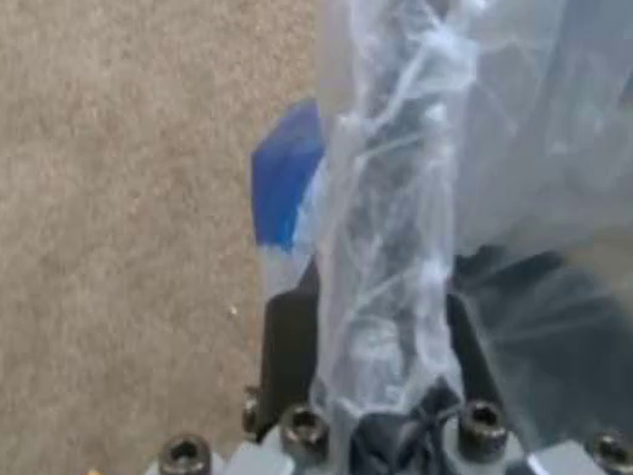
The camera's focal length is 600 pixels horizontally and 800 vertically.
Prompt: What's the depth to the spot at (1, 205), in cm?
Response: 31.3 centimetres

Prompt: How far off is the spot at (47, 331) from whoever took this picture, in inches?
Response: 11.6 inches

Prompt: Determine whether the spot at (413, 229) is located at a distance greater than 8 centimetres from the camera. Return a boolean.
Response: true

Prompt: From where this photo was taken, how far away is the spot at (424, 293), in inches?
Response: 4.2 inches

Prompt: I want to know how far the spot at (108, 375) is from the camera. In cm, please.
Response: 28.8 centimetres

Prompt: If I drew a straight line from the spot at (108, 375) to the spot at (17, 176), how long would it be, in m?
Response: 0.101 metres

